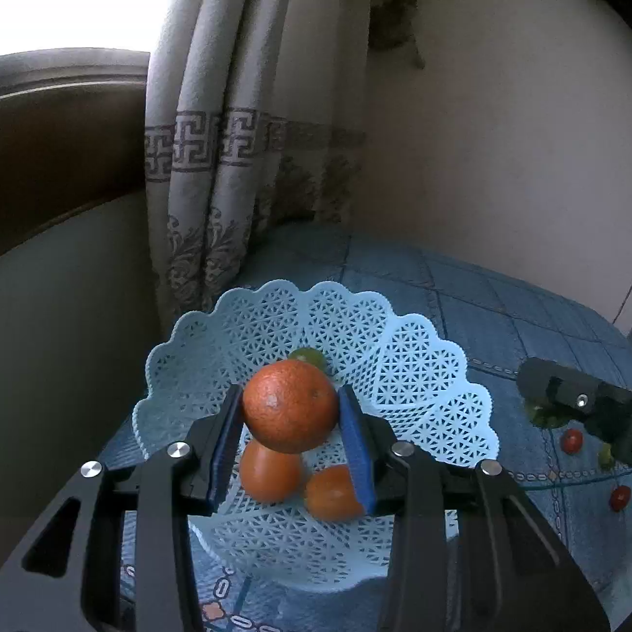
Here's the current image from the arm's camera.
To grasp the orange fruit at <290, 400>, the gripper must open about 35 millimetres.
